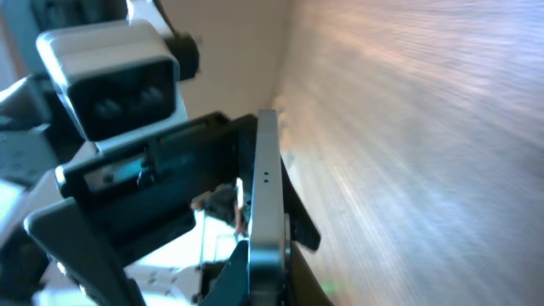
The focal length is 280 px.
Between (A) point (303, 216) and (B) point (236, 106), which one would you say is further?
(B) point (236, 106)

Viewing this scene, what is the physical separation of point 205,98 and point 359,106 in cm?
59.9

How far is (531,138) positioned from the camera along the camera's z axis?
0.136 metres

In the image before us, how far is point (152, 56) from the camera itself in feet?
0.356

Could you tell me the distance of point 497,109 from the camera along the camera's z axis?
15.4cm

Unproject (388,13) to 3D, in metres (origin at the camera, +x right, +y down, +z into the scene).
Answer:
(0.115, -0.135, 0.266)

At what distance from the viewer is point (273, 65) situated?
2.615 feet

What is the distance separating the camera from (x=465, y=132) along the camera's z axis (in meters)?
0.173

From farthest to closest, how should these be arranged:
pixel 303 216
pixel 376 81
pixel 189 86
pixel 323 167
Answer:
pixel 189 86 > pixel 323 167 > pixel 376 81 > pixel 303 216

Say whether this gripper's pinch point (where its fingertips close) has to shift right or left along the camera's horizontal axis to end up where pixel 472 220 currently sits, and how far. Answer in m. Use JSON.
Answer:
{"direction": "right", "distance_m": 0.122}

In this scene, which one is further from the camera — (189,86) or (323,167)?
(189,86)

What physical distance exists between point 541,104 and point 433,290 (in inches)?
5.18

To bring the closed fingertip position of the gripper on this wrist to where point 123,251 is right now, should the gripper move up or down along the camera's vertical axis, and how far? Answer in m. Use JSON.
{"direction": "down", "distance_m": 0.023}

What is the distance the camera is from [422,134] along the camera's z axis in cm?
20.9

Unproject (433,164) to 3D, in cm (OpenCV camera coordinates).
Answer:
(11.8, 0.9, 19.7)

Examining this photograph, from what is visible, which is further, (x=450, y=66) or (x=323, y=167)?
(x=323, y=167)

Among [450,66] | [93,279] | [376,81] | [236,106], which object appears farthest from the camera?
[236,106]

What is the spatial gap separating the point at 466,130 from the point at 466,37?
0.061 metres

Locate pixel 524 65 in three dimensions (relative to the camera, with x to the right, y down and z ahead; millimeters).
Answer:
(132, -45, 142)

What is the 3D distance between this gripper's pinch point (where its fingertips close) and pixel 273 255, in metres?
0.028

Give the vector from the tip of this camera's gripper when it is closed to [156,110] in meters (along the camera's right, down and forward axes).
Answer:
(-0.053, -0.054, 0.036)

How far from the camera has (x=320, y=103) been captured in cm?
42.9

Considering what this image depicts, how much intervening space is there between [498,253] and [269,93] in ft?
2.438

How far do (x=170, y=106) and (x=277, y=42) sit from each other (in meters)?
0.698

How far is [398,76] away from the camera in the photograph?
243 millimetres

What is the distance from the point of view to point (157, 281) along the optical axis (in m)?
0.377

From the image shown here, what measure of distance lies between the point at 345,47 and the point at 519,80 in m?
0.235
